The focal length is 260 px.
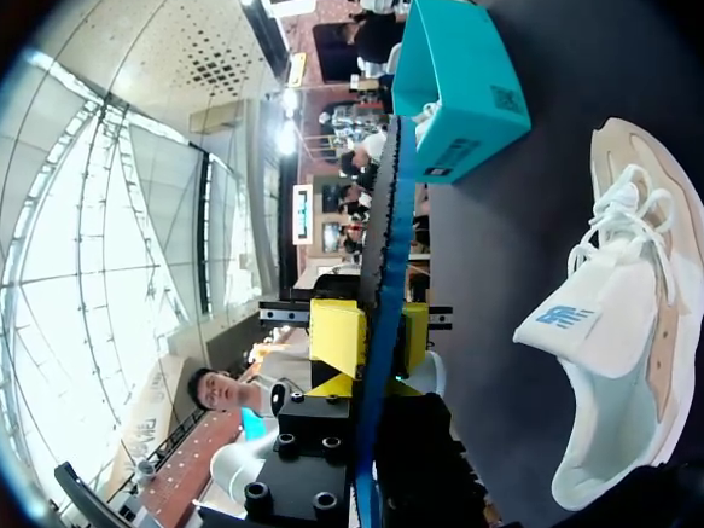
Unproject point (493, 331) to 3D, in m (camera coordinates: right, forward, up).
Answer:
(0.258, 0.403, -0.122)

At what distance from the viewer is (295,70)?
4.803 m

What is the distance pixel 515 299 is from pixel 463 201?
0.933ft

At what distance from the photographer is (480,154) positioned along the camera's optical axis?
1.237 feet

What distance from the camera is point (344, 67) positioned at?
4.585 metres

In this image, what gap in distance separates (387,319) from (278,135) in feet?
24.452

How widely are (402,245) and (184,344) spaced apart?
240.36 inches

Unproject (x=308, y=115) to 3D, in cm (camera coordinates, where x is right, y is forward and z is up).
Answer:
(-118.8, 585.8, 394.0)

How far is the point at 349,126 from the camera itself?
441.6 centimetres

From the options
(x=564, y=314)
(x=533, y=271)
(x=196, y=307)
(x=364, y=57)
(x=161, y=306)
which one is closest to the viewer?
(x=564, y=314)

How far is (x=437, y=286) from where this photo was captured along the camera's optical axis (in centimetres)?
77.0

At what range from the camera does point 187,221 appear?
16.518ft

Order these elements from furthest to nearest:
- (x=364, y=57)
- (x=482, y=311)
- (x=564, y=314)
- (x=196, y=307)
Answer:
(x=196, y=307), (x=364, y=57), (x=482, y=311), (x=564, y=314)

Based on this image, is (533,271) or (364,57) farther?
(364,57)

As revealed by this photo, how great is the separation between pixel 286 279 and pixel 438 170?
7080mm

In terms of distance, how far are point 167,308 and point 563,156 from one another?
596.8cm

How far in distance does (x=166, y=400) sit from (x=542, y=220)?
19.344ft

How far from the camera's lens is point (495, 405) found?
14.05 inches

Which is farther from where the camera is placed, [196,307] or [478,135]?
[196,307]

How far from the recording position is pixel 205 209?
5444 mm

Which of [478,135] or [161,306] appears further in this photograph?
[161,306]

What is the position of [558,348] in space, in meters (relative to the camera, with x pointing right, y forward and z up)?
(0.077, 0.068, -0.031)

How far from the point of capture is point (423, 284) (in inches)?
98.81
